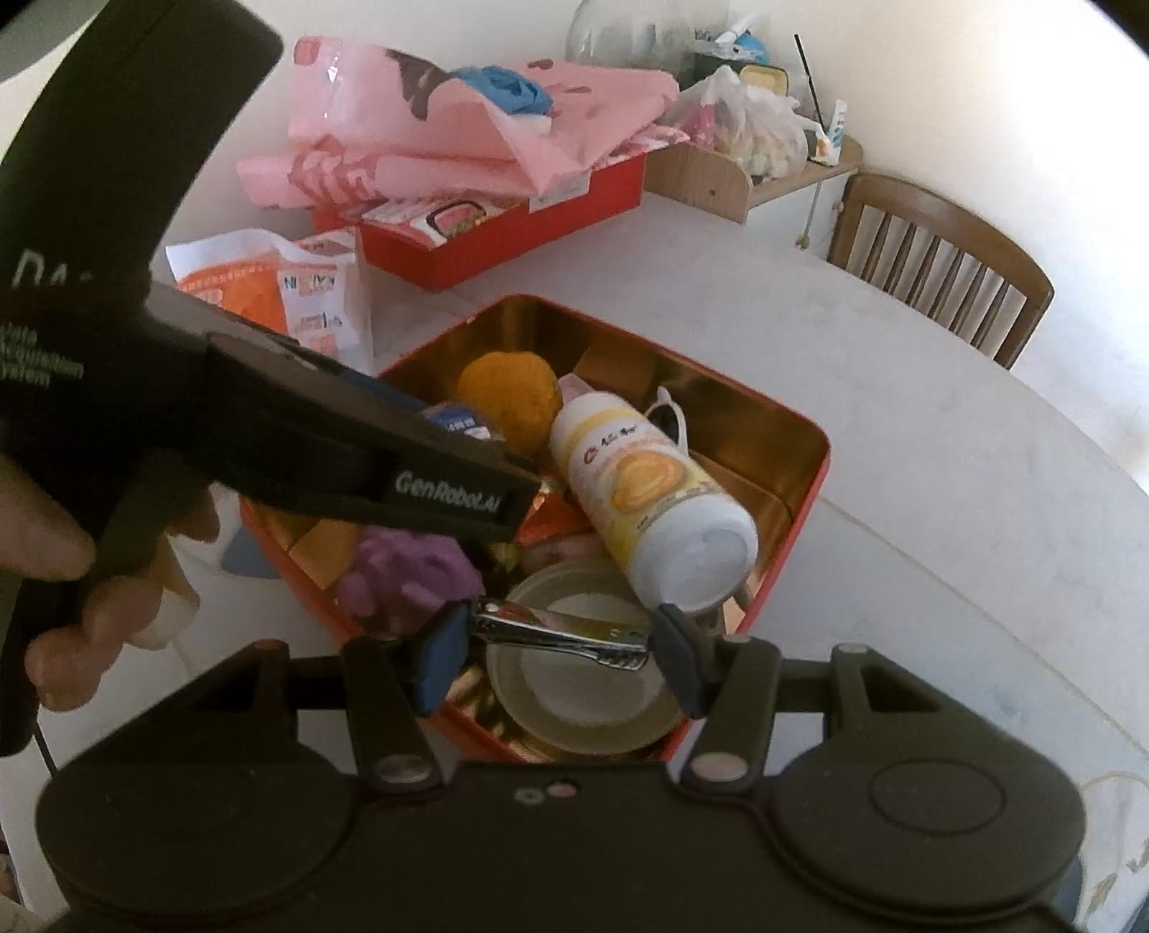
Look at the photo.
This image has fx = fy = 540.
From what you can see, is the bottle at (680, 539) too wide to fit between fingers opened to 1 in? Return JSON.
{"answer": true}
Is the red box at (516, 231) at a smaller or larger distance from the camera than the bottle? Say closer or farther. Return JSON.
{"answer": "farther"}
Which vertical direction in the frame gets the bottle over to the red box at (516, 231)? Return JSON.
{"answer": "up"}
